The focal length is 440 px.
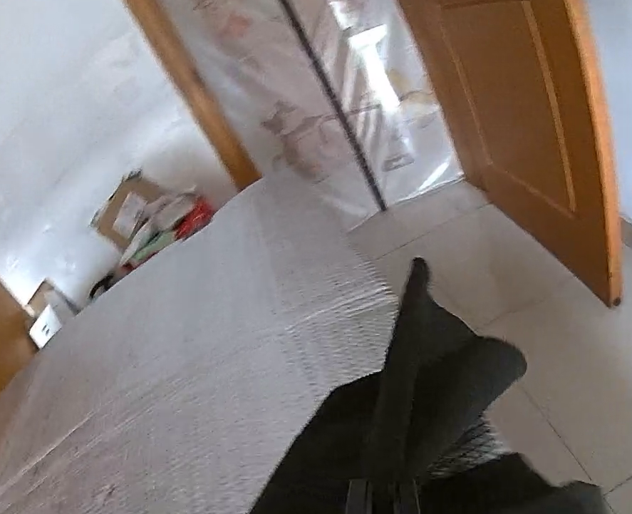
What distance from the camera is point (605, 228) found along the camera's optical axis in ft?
2.895

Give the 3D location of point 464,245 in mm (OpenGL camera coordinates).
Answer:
(520, 54, -1502)

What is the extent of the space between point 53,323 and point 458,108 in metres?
1.667

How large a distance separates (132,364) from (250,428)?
201mm

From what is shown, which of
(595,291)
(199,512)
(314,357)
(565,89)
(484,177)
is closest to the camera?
(199,512)

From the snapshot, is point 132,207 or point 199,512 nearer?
point 199,512

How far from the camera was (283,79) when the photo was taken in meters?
1.640

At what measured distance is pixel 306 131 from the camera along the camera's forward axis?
1.746 meters

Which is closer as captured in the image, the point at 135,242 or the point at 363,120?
the point at 135,242

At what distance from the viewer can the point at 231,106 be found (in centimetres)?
163.2

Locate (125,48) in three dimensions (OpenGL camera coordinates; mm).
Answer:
(-624, 712, -1221)

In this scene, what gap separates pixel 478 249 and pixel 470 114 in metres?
0.499

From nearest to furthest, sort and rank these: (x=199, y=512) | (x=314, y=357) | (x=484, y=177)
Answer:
1. (x=199, y=512)
2. (x=314, y=357)
3. (x=484, y=177)

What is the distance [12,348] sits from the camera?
1.277 meters

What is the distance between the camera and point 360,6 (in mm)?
1573

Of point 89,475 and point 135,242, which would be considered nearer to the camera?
point 89,475

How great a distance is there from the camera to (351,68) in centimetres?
168.0

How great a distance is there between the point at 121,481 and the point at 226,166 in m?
1.300

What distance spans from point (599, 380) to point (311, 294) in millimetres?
862

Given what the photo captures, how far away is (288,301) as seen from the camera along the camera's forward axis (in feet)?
1.074

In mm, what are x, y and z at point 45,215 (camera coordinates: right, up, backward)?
(-973, 214, -1372)

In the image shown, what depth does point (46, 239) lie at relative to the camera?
4.608 feet

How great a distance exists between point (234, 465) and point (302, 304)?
0.129 metres
